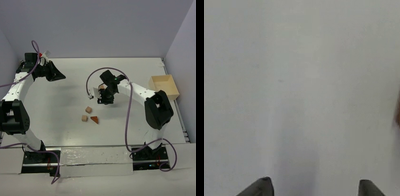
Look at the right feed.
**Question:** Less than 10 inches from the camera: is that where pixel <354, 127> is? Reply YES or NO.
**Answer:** YES

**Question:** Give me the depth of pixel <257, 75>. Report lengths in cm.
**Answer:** 20.1 centimetres

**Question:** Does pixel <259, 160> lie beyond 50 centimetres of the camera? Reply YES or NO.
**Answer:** NO

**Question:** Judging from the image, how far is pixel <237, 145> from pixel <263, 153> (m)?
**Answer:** 0.015 metres

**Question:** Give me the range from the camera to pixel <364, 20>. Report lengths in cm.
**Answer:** 19.5 centimetres

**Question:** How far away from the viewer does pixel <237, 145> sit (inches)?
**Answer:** 8.4 inches

